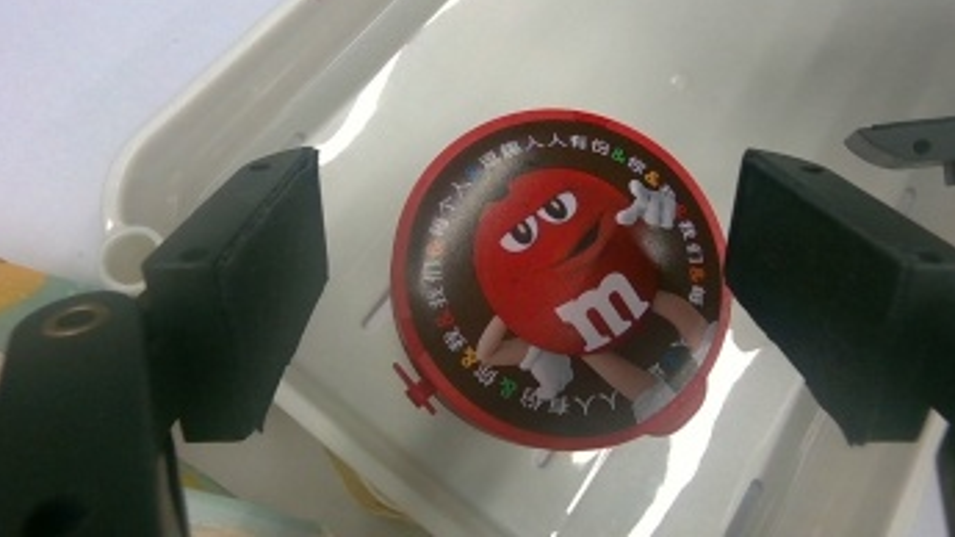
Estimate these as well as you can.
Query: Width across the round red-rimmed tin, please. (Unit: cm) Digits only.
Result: 6.2
